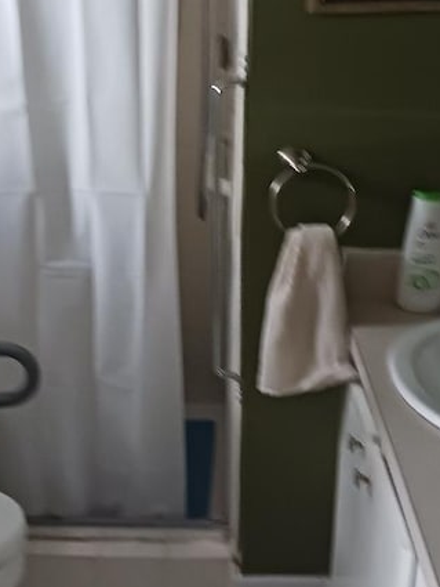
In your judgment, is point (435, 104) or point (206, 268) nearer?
point (435, 104)

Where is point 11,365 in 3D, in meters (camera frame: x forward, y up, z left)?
(2.18, -0.16, 0.47)

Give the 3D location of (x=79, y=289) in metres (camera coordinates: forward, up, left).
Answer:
(2.11, 0.01, 0.31)

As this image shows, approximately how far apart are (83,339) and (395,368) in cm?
86

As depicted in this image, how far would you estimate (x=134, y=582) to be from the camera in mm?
2191

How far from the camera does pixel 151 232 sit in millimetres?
2050

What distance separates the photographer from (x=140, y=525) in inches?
88.6

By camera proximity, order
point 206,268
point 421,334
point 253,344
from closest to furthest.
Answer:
point 421,334
point 253,344
point 206,268

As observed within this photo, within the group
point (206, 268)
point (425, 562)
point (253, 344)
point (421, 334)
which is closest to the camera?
point (425, 562)

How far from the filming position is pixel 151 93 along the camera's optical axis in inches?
76.0

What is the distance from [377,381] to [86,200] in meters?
0.80

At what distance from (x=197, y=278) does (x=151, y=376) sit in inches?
16.5

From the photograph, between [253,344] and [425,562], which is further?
[253,344]

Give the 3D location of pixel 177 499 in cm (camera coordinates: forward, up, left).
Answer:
(230, -47, 10)

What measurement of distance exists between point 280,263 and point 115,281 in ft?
1.49

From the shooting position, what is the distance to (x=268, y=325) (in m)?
1.82

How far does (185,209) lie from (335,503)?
0.75m

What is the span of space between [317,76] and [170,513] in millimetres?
1102

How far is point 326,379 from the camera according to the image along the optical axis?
5.84ft

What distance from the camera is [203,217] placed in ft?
7.44

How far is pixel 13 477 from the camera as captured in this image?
7.41 feet

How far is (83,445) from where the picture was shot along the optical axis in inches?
88.3
